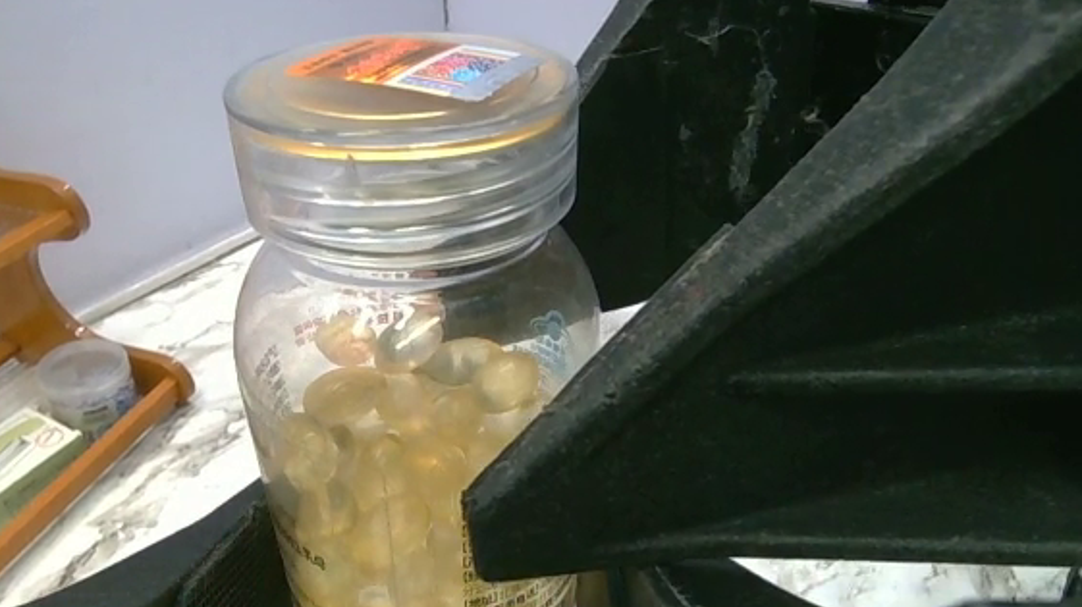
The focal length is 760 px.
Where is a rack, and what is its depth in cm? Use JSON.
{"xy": [26, 211], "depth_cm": 48.6}
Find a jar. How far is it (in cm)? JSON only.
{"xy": [419, 301], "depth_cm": 8.2}
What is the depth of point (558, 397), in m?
0.086
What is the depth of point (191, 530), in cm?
10.5
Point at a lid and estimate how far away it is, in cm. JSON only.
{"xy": [405, 143], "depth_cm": 6.9}
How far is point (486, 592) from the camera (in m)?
0.105
